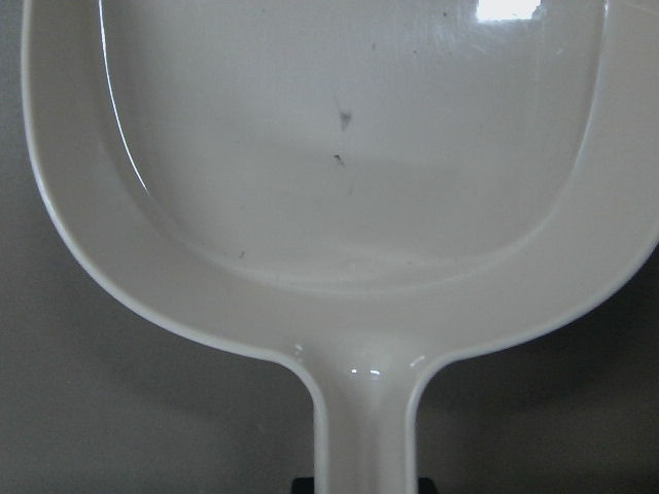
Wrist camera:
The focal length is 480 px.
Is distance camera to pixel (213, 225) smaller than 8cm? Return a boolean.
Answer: false
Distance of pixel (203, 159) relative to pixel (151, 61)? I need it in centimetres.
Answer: Just about 4.7cm.
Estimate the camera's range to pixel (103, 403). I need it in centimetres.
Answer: 22.4cm, roughly.
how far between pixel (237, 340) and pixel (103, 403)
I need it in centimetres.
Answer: Around 11.4cm.
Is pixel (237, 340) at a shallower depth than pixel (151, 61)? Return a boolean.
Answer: true
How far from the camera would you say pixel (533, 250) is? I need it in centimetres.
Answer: Roughly 18.6cm.
